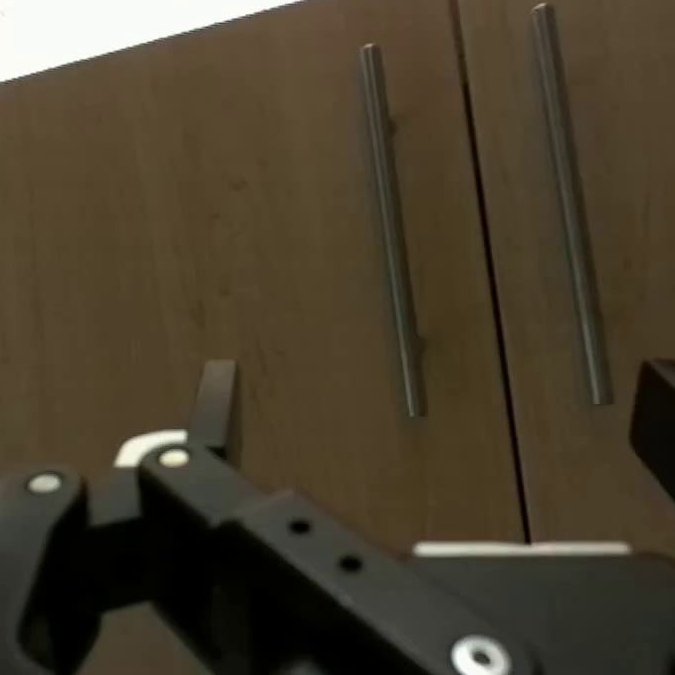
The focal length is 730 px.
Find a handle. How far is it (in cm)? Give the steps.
Pixel: (542, 14)
Endpoints: (540, 4), (601, 404)
Apparent size = √((601 - 540)² + (404 - 4)²) = 405 px
Actual size ≈ 20.9 cm
Depth = focal length · actual size / apparent size = 730 · 20.9 / 405 = 37.7 cm
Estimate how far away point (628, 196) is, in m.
0.373
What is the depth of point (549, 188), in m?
0.387
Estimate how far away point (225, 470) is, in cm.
11.3
